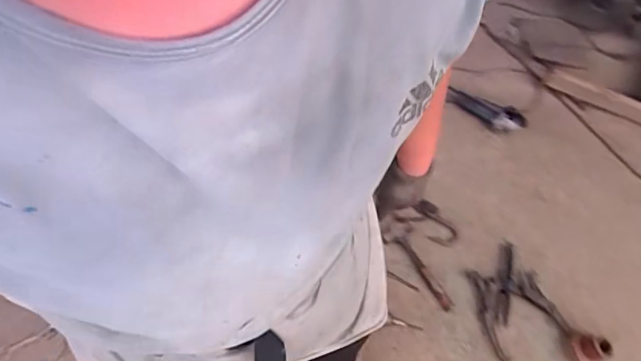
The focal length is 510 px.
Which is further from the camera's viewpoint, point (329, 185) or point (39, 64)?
point (329, 185)

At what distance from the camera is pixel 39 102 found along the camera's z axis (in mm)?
228

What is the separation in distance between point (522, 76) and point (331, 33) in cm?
222.6

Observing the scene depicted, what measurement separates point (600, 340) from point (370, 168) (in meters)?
1.534

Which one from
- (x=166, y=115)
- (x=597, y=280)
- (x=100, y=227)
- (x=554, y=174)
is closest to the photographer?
(x=166, y=115)

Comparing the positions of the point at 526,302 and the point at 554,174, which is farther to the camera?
the point at 554,174

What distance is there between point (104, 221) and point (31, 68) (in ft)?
0.331

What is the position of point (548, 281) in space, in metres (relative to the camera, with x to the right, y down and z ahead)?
(0.795, 0.352, 1.748)

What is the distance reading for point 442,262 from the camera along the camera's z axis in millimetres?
1743

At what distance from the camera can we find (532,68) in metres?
2.287

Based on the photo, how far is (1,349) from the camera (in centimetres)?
155.0

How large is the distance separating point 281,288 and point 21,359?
146.7cm

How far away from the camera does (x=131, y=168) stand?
0.878 feet

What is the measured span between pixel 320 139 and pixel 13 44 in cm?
16.2

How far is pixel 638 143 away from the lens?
2068 millimetres

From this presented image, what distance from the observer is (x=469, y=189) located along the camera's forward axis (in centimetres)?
191.8

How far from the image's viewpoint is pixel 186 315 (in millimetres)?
419

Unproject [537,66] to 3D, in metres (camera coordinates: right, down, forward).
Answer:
(0.991, -0.520, 2.285)

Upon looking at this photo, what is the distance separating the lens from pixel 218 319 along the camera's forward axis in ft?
1.423

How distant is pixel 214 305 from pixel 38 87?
245 mm

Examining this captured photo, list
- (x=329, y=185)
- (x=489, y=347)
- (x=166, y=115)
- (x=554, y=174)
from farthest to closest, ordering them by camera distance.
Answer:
(x=554, y=174)
(x=489, y=347)
(x=329, y=185)
(x=166, y=115)

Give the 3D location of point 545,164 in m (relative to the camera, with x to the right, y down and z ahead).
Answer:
(0.902, -0.064, 2.008)

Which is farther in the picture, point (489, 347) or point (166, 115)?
point (489, 347)
